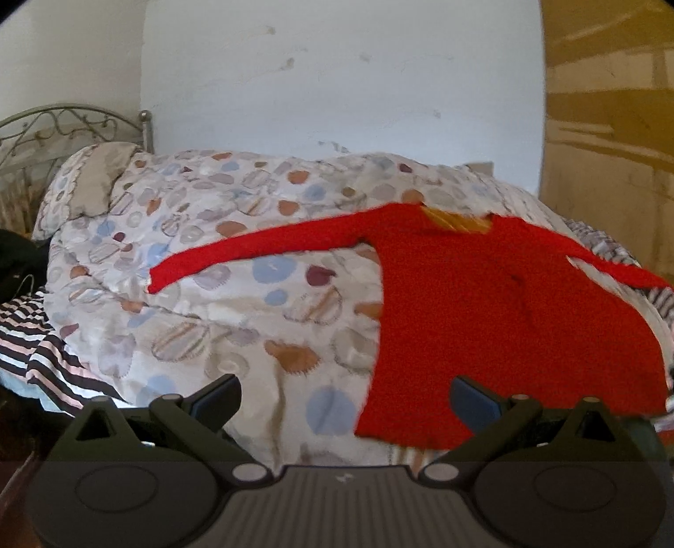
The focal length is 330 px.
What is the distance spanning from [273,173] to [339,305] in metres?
0.568

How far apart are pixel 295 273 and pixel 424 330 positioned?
21.5cm

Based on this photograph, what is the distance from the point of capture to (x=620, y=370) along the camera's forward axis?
0.227m

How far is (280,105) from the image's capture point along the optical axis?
1575 mm

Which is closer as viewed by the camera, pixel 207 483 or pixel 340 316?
pixel 207 483

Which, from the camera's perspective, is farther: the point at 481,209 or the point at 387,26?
the point at 387,26

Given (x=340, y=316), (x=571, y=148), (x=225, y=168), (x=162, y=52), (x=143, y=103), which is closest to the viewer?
(x=340, y=316)

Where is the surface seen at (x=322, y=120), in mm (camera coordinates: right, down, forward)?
(-80, -807, 1588)

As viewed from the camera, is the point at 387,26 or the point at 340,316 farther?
the point at 387,26

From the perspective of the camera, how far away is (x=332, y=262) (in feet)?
1.692

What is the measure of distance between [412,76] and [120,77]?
1.645 meters

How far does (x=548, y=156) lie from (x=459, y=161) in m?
0.499

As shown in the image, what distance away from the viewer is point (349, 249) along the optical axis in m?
0.583

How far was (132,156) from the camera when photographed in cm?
89.8

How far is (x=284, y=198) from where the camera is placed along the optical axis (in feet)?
2.571

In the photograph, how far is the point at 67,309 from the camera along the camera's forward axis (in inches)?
17.78

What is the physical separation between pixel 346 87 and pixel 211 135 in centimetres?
80.4

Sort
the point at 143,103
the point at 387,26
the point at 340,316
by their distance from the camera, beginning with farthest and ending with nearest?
the point at 143,103 → the point at 387,26 → the point at 340,316

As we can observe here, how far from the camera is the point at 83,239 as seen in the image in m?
0.669

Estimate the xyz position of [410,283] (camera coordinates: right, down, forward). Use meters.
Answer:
(0.095, 0.012, 0.418)

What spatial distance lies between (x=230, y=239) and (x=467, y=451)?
58.9 cm

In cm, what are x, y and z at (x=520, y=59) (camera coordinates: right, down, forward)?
(96.6, -118.1, 127.0)

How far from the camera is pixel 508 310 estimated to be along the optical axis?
13.87 inches
